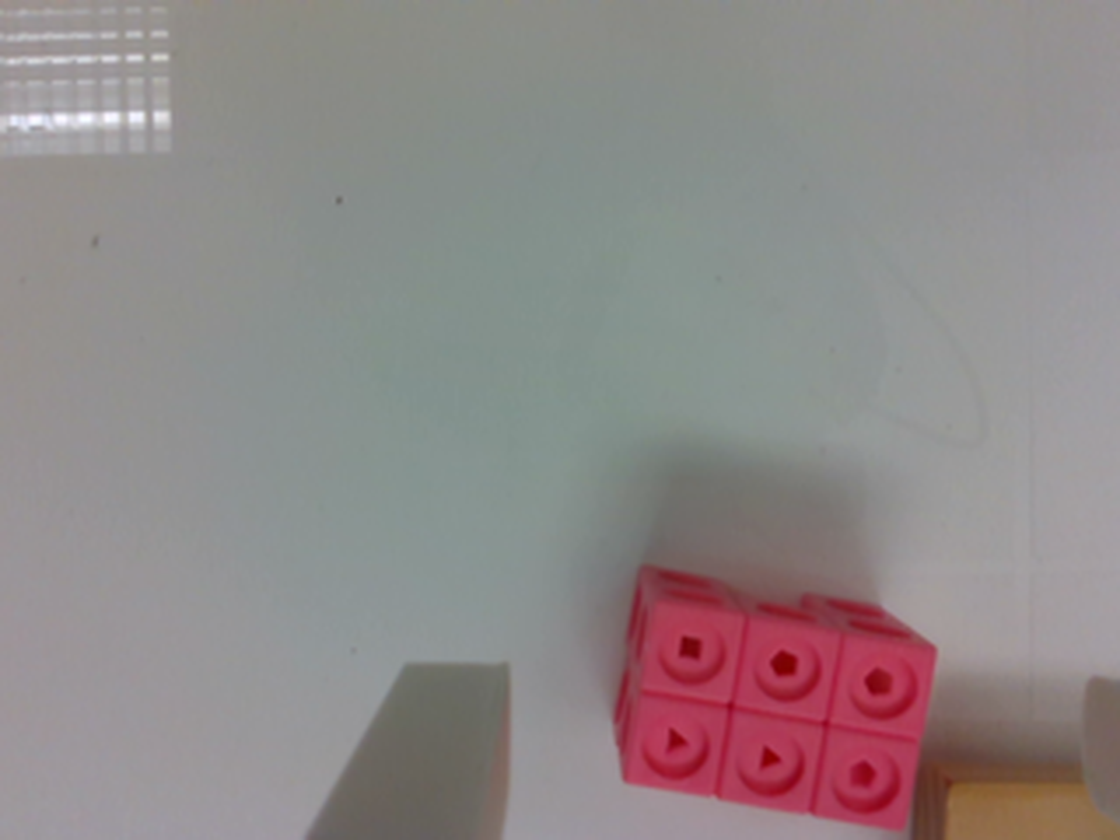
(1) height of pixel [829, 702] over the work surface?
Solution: 0.04m
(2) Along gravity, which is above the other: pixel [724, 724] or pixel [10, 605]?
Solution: pixel [724, 724]
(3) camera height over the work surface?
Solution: 0.26m
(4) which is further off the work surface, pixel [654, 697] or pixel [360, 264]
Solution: pixel [654, 697]
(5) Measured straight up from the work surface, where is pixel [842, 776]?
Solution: 0.04m
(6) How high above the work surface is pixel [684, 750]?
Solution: 0.03m
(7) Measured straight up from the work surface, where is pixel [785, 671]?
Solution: 0.03m
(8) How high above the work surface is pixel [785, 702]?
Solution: 0.04m
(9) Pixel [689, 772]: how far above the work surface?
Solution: 0.04m
